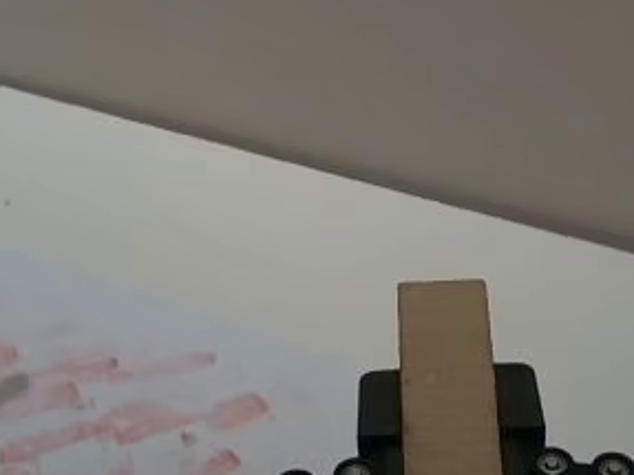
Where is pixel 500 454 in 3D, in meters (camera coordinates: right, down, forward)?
(0.032, 0.038, 0.151)

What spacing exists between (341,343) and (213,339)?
53 mm

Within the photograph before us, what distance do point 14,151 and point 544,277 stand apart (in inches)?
11.08

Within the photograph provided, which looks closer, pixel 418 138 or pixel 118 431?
pixel 118 431

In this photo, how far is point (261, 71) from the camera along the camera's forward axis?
458 millimetres

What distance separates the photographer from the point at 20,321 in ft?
1.25

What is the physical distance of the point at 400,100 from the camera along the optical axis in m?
0.43

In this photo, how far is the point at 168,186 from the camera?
0.45 m

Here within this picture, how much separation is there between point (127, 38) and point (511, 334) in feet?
0.87

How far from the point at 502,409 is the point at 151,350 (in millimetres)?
236

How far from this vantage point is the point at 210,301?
1.271 ft

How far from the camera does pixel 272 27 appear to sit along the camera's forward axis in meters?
0.44

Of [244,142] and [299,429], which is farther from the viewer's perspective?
[244,142]

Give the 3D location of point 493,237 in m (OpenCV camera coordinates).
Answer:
(0.086, 0.000, 0.416)

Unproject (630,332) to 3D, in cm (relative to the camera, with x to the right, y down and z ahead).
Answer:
(13.6, 4.1, 36.7)

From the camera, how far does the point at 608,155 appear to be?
0.40 m

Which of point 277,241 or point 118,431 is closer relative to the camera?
point 118,431

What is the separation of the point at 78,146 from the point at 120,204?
0.194 ft

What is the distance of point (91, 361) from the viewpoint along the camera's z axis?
364 millimetres

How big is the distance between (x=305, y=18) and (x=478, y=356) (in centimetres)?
29.9

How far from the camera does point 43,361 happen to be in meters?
0.36
